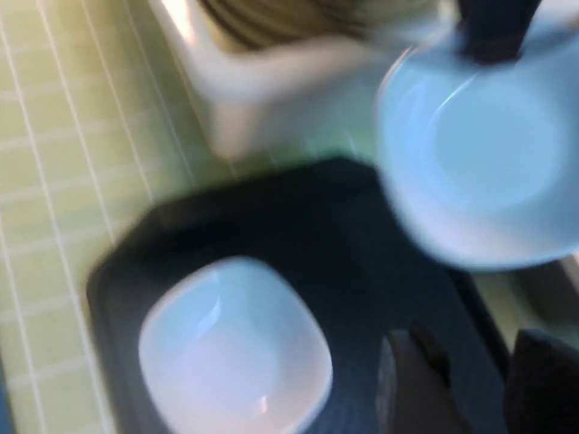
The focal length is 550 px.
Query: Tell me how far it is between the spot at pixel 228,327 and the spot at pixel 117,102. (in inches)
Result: 9.1 in
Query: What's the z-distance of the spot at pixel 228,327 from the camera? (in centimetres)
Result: 42.3 cm
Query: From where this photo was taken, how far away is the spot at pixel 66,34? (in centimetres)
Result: 51.3 cm
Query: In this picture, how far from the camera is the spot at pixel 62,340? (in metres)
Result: 0.397 m
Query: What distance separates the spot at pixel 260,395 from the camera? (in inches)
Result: 15.9 in
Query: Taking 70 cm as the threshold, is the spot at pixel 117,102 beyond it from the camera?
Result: no
